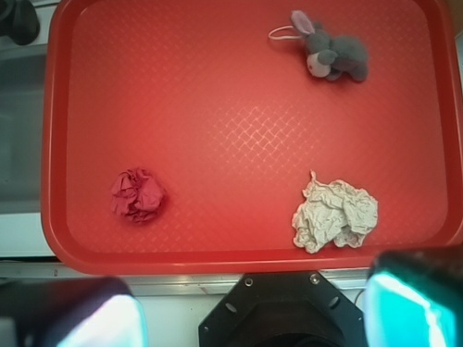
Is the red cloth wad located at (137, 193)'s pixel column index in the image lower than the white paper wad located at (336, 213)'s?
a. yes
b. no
a.

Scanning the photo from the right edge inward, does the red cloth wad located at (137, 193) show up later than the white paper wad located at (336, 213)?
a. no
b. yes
b.

